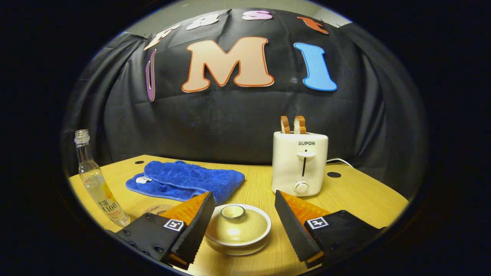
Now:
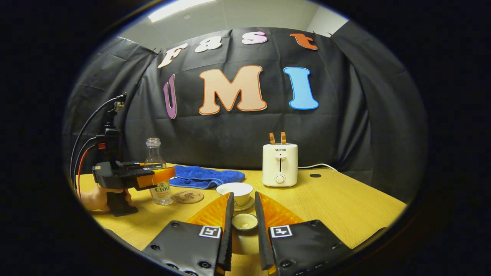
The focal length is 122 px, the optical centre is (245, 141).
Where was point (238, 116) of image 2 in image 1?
[234, 93]
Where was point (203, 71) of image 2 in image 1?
[192, 44]
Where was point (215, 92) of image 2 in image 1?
[205, 65]
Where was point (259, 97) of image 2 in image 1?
[264, 70]
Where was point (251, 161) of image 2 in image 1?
[252, 152]
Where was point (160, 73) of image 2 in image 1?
[145, 55]
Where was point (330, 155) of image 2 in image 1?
[347, 148]
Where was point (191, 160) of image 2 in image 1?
[173, 152]
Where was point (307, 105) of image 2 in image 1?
[324, 86]
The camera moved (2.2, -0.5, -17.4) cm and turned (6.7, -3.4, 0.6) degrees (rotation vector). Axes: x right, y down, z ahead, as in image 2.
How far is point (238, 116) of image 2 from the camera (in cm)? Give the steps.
Match in image 1: (234, 93)
Lens distortion: too large to triangulate
Estimated depth ≈ 64.3 cm
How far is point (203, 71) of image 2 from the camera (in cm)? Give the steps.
Match in image 1: (192, 44)
Lens distortion: too large to triangulate
Estimated depth ≈ 64.3 cm
